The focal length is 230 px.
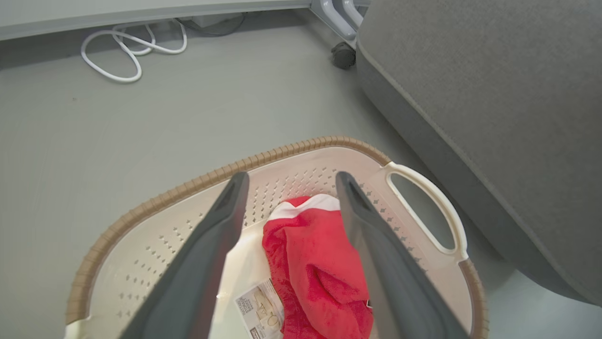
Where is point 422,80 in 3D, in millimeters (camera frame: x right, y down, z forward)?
(187, -137, 349)

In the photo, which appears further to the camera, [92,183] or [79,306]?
[92,183]

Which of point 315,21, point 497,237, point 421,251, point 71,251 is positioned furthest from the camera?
point 315,21

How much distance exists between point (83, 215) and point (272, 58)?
0.46m

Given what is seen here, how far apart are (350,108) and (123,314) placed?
0.49 m

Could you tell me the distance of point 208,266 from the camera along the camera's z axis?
6.7cm

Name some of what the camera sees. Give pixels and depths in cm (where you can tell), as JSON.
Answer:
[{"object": "white cable", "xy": [125, 51]}, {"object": "basket", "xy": [153, 256], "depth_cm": 21.3}, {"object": "printed label", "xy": [260, 307], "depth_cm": 28.1}]

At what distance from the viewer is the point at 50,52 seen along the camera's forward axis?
0.40 m

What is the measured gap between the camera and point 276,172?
0.807ft

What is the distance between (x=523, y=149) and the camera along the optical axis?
0.27 m

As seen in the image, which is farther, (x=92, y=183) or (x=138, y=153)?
(x=138, y=153)

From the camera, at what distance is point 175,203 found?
0.620 feet

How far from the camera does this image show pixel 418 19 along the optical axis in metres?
0.33

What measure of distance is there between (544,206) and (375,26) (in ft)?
1.18

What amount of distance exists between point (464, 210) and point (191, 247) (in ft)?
1.47

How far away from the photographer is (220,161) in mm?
379

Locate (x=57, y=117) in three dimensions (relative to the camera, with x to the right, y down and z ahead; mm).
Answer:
(-387, -81, 348)

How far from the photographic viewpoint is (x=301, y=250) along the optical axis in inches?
9.21
